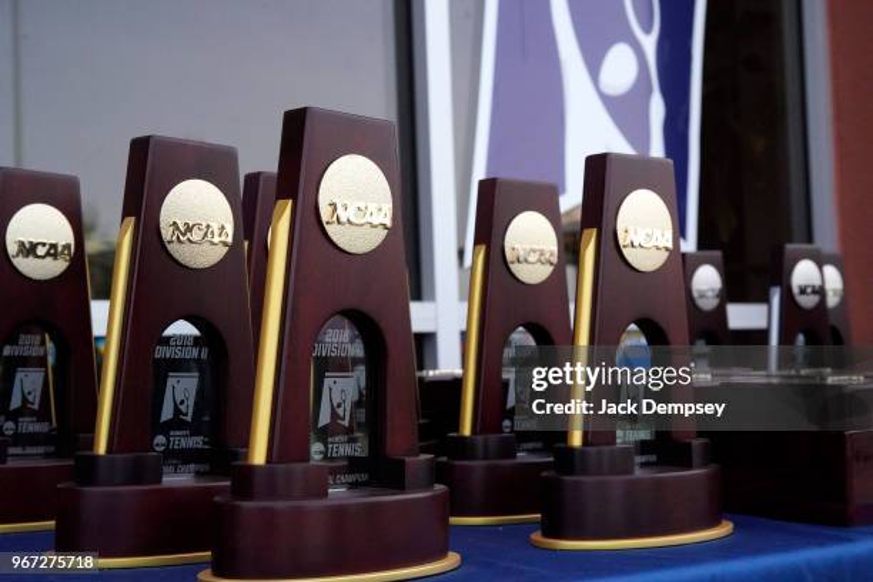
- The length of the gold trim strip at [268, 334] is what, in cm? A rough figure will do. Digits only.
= 15
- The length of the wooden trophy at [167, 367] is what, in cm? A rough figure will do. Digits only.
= 27
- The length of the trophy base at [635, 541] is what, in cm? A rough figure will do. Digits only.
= 13
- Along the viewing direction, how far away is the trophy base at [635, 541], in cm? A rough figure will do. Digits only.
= 101
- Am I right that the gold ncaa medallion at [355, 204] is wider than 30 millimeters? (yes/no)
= Yes
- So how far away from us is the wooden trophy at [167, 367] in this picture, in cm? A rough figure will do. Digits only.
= 105
